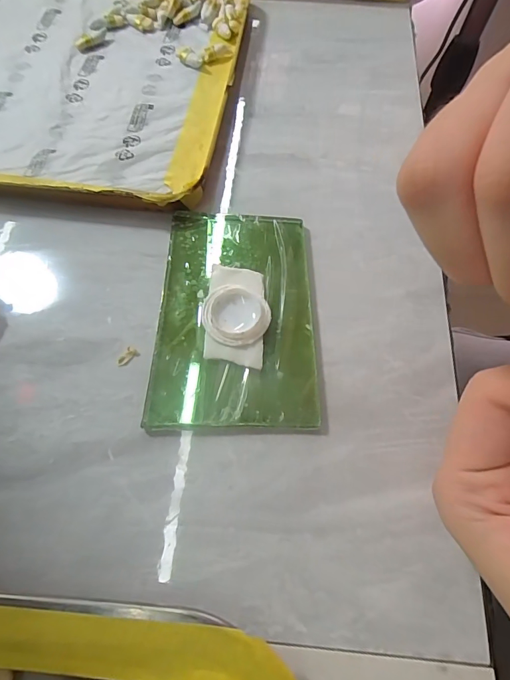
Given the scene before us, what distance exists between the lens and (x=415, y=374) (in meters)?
0.166

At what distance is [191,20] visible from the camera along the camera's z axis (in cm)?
26.1

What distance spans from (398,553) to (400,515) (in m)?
0.012

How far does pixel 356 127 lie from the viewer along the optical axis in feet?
0.742

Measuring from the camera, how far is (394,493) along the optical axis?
0.145 meters

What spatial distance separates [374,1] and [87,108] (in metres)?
0.215

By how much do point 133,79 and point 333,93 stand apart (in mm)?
121

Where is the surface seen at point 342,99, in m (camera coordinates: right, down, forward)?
(0.053, -0.145, 0.237)

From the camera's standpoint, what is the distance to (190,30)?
0.848ft

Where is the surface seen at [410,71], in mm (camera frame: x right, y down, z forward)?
(97, -169, 246)

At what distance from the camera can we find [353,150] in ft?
0.715

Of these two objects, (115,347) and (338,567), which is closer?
(338,567)

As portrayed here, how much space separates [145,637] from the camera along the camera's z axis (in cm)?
11.1

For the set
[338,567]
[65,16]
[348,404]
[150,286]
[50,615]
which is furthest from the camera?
[65,16]

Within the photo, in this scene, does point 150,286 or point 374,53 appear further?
point 374,53

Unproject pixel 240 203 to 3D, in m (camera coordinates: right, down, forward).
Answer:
(-0.007, -0.071, 0.203)

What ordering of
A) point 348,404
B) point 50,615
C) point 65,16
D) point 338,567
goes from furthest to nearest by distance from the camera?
point 65,16, point 348,404, point 338,567, point 50,615

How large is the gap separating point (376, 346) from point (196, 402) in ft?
0.265

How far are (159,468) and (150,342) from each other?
0.053m

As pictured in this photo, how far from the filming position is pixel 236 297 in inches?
6.70

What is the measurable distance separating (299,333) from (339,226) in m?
0.067

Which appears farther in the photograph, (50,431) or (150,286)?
(150,286)

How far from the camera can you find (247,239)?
18.7 cm
